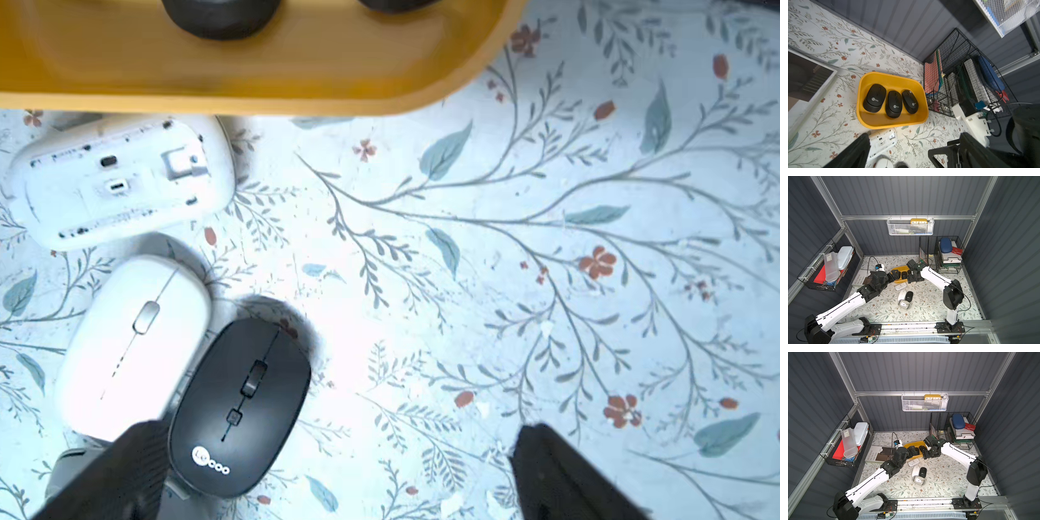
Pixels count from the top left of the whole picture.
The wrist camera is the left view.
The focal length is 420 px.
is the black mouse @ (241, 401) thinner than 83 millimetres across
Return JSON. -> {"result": true}
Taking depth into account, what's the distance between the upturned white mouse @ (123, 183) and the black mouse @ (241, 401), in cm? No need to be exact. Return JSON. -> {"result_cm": 12}
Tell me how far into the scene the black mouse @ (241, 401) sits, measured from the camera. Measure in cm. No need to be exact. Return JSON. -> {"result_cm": 21}
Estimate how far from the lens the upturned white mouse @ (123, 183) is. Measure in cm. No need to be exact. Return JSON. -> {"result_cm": 20}
